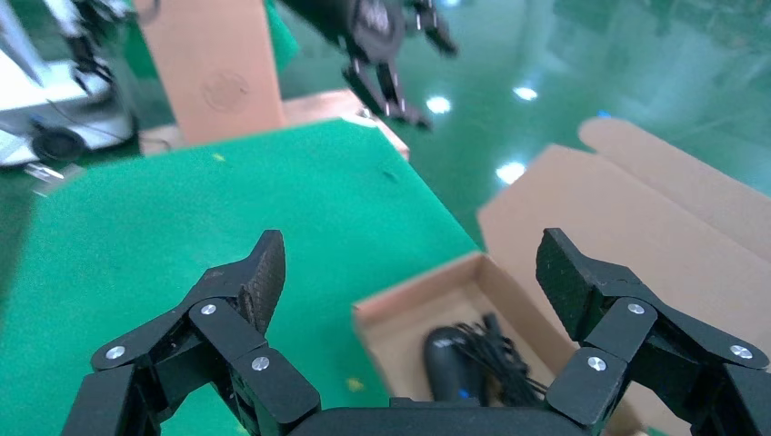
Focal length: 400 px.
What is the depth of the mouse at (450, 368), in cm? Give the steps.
Real size ≈ 5.1 cm
Edge pixels: (427, 374), (476, 363)
Size in the image = √((476 − 427)² + (374 − 363)²) = 50 px
Distance from the camera = focal length × real size ÷ size in the image = 400 × 5.1 ÷ 50 = 40.8 cm
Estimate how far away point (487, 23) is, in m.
3.189
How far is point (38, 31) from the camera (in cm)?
294.1
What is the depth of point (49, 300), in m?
0.478
